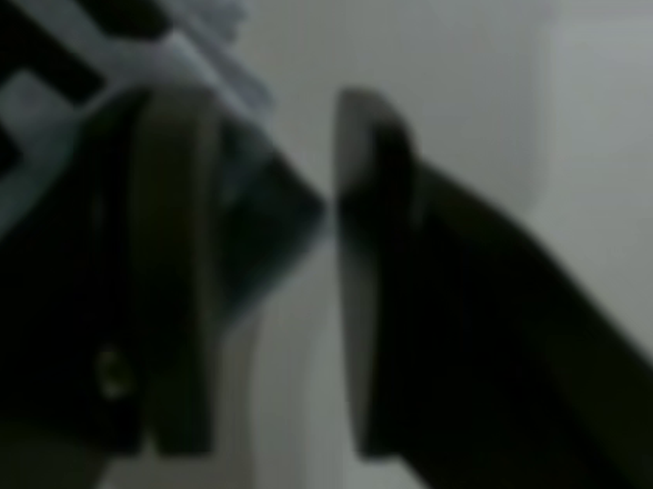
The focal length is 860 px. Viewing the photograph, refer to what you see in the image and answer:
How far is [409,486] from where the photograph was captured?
0.143 m

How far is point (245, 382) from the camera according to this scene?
137 millimetres

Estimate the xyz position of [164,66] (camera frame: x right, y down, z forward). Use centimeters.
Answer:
(-2.2, -2.4, 11.4)

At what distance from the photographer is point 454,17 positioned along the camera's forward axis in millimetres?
137

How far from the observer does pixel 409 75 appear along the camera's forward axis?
5.38 inches

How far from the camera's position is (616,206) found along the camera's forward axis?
5.68 inches

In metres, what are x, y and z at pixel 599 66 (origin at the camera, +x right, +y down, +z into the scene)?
(0.044, -0.029, 0.141)

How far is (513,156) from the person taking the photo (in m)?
0.141

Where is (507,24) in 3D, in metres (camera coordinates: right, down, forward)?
(0.029, -0.035, 0.138)

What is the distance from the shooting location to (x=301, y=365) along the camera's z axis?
0.453ft

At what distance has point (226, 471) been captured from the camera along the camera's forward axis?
0.454ft

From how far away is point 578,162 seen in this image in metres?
0.142
